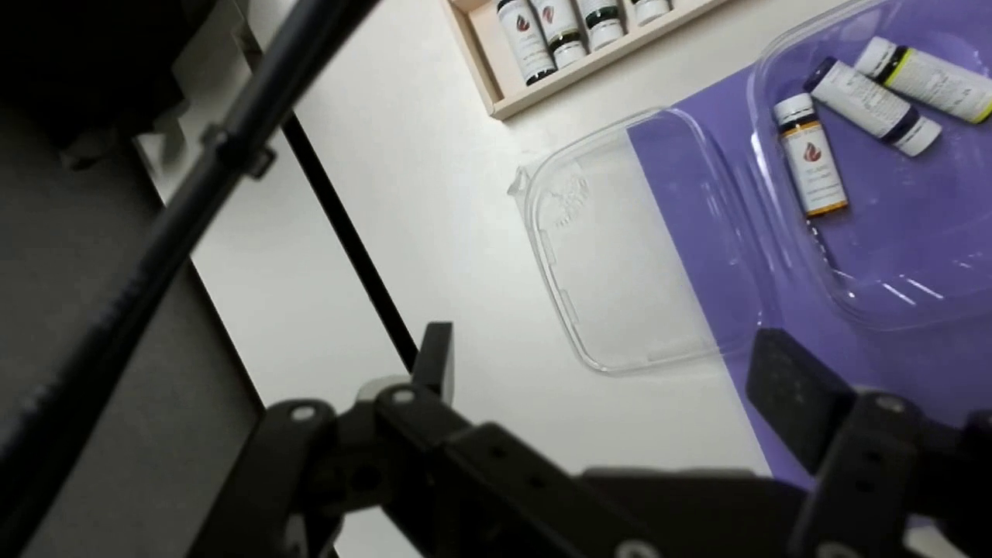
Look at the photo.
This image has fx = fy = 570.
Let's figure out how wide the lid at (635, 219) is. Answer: 5.8 inches.
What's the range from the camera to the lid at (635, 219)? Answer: 16.3 inches.
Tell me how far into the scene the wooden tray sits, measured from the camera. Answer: 16.8 inches.
